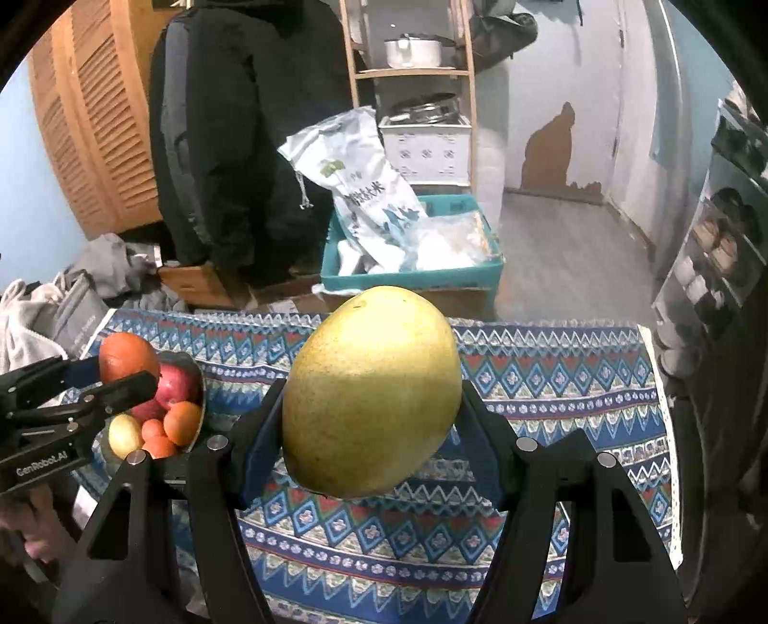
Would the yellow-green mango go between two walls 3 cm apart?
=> Nope.
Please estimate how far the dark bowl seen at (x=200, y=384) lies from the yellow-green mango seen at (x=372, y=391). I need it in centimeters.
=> 36.6 cm.
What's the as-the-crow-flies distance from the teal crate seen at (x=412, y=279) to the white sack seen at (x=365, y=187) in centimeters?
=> 22.3 cm.
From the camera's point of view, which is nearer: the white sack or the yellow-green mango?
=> The yellow-green mango.
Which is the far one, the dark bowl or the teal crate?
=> The teal crate.
